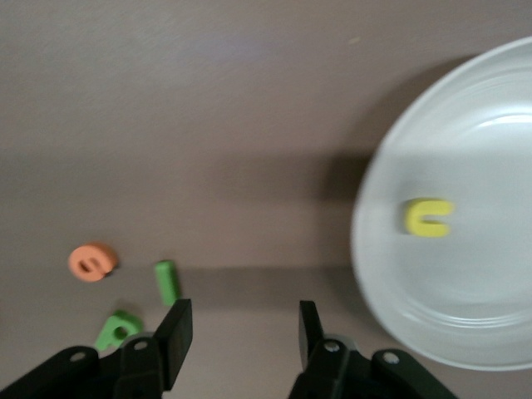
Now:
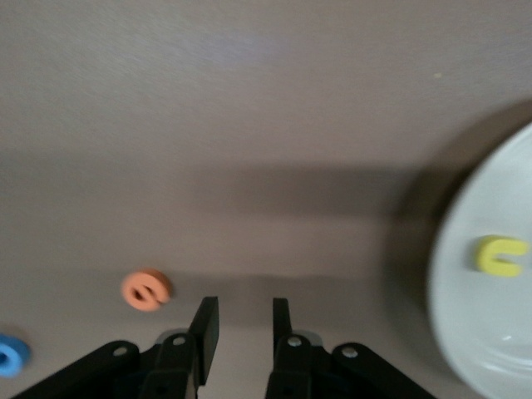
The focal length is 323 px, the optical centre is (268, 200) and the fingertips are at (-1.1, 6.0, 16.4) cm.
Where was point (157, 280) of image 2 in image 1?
[103, 253]
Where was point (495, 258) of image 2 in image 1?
[422, 220]
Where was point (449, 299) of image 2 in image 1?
[382, 262]
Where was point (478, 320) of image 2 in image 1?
[411, 280]
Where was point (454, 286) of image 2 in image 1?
[387, 249]
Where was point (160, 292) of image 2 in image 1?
[105, 264]
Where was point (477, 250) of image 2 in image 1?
[404, 214]
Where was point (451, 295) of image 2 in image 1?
[382, 257]
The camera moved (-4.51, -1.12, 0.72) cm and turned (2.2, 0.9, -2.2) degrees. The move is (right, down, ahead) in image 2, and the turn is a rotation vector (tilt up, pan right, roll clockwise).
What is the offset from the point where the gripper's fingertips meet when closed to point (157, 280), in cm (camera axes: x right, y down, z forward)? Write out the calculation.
Same point in image 1: (103, 253)
Lens distortion: small
Corrected for the turn = (103, 253) rotated by (-2.2, -0.9, 2.2) degrees = (93, 260)
Disparity in x = 93 − 157 = -64 px
Pixels from centre = 93 − 268 = -175 px
Depth = (focal length × move right − pixels from centre × move ahead) / disparity = (323 × (-4.51) − (-175) × 0.72) / (-64) = (-1456.73 − (-126)) / (-64) = -1330.73 / (-64) = 20.8 cm
Right of the camera = (x − centre x) × depth / focal length = (157 − 268) × 20.8 / 323 = -7.1 cm
Down from the camera = (y − centre y) × depth / focal length = (280 − 200) × 20.8 / 323 = 5.2 cm
From the fingertips = (right, down, depth) − fingertips = (-7.1, 5.2, 20.8) − (-1.1, 6.0, 16.4) = (-6.0, -0.8, 4.4) cm
Would closing now pinch that exact spot? no
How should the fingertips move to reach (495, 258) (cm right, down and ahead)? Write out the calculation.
Same point in image 1: (422, 220)
Lens distortion: small
Corrected for the turn = (422, 220) rotated by (-2.2, -0.9, 2.2) degrees = (415, 238)
Disparity in x = 415 − 495 = -80 px
Pixels from centre = 415 − 268 = 147 px
Depth = (focal length × move right − pixels from centre × move ahead) / disparity = (323 × (-4.51) − 147 × 0.72) / (-80) = (-1456.73 − 105.84) / (-80) = -1562.57 / (-80) = 19.5 cm
Right of the camera ≈ 13.9 cm
Down from the camera ≈ 3.6 cm
From the fingertips = (right, down, depth) − fingertips = (13.9, 3.6, 19.5) − (-1.1, 6.0, 16.4) = (15.0, -2.4, 3.1) cm
Would closing now pinch that exact spot? no
